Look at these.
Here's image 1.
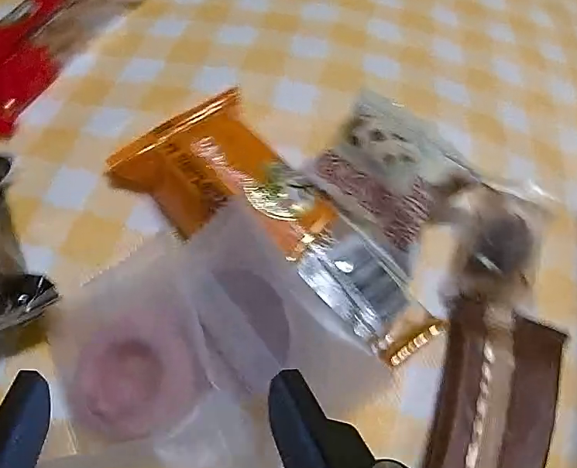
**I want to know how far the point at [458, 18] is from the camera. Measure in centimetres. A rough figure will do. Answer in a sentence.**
The point at [458, 18] is at a depth of 27 centimeters.

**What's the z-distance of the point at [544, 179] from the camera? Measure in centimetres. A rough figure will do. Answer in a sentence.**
From the viewpoint of this photo, the point at [544, 179] is 21 centimeters away.

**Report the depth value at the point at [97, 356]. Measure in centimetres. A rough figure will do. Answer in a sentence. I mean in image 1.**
The estimated depth of the point at [97, 356] from the camera is 15 centimeters.

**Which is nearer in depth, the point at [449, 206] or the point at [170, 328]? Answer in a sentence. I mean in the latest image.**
In the depth comparison of the point at [449, 206] and the point at [170, 328], the closer one is the point at [170, 328].

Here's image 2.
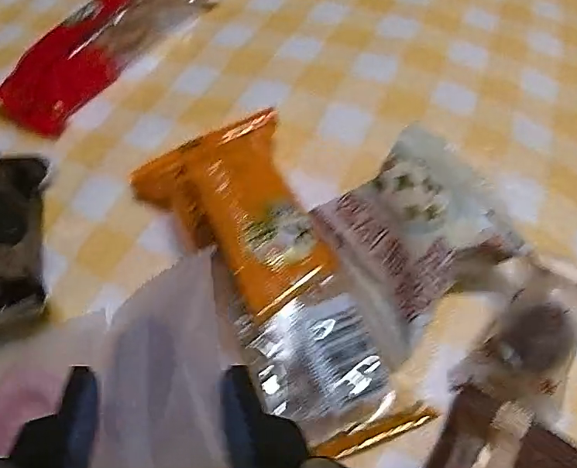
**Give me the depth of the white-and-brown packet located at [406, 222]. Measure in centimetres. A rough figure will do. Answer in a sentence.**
Measured from the camera, the white-and-brown packet located at [406, 222] is 14 centimeters away.

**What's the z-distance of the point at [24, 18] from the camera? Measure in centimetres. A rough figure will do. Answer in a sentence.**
The distance between the camera and the point at [24, 18] comes out to 27 centimeters.

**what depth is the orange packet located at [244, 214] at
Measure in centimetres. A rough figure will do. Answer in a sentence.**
The distance between the camera and the orange packet located at [244, 214] comes out to 14 centimeters.

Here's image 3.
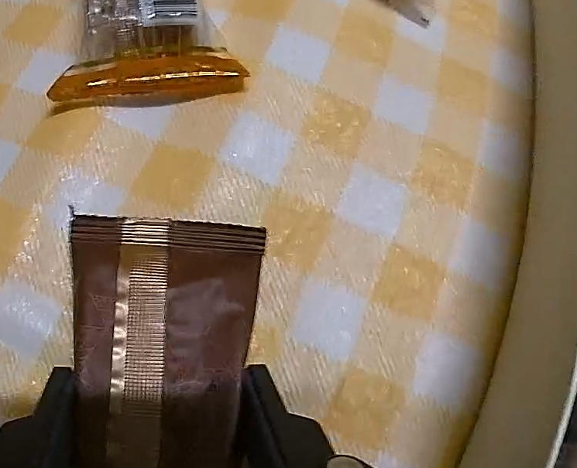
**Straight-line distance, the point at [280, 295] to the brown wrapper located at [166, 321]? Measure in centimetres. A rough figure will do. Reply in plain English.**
Straight-line distance, the point at [280, 295] to the brown wrapper located at [166, 321]: 3 centimeters.

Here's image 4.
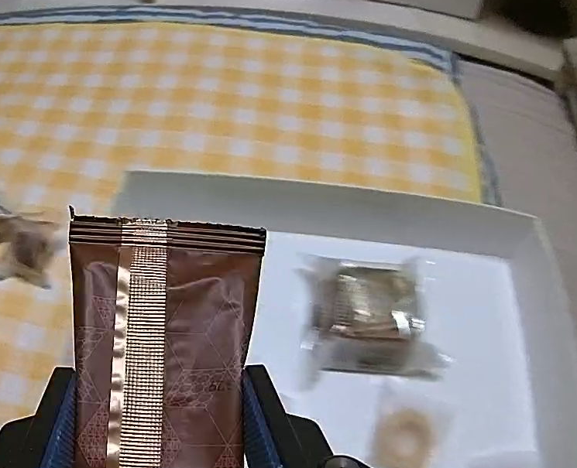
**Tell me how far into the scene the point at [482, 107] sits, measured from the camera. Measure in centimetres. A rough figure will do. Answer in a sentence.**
Relative to the camera, the point at [482, 107] sits at a depth of 49 centimeters.

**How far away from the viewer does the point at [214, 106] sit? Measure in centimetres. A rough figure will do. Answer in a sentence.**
Relative to the camera, the point at [214, 106] sits at a depth of 41 centimeters.

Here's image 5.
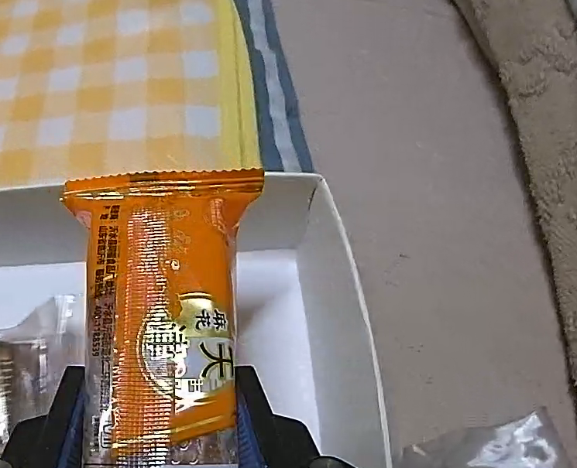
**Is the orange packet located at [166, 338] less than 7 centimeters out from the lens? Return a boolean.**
False

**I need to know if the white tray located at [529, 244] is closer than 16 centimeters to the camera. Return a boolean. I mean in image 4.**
False

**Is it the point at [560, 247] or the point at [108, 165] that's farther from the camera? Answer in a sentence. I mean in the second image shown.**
Comparing the point at [560, 247] with the point at [108, 165], the object at greater depth is the point at [108, 165].

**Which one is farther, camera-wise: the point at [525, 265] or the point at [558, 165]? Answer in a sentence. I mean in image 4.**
Between the point at [558, 165] and the point at [525, 265], the one that lies farther from the camera is the point at [558, 165].

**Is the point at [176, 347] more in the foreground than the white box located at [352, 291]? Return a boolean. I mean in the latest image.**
True

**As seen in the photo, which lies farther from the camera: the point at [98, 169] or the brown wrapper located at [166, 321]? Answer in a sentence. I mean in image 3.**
Seen from the camera, of the point at [98, 169] and the brown wrapper located at [166, 321] the further one is the point at [98, 169].

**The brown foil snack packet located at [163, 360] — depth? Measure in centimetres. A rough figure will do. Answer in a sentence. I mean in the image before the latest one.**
The picture puts the brown foil snack packet located at [163, 360] at a depth of 10 centimeters.

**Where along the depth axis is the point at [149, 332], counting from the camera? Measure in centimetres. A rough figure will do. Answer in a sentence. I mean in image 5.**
The distance from the camera to the point at [149, 332] is 10 centimeters.

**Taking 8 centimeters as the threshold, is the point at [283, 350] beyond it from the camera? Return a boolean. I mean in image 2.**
True

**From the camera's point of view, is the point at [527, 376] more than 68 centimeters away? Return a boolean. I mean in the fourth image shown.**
False

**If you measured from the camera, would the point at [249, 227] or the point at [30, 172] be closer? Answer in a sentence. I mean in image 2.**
Between the point at [249, 227] and the point at [30, 172], the one more in the foreground is the point at [249, 227].

